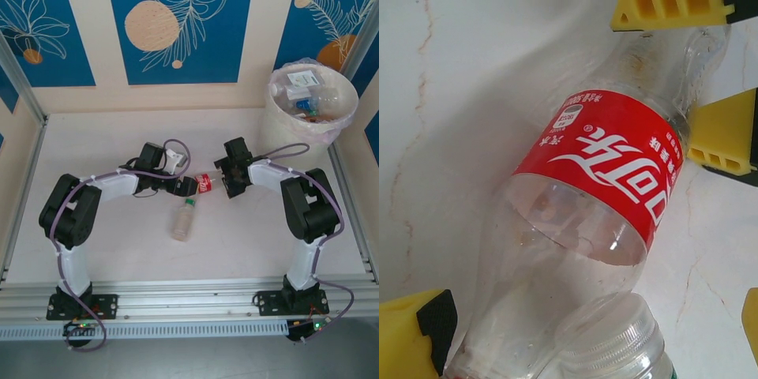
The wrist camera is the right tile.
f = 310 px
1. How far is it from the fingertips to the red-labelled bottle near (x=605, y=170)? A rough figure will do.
43 mm
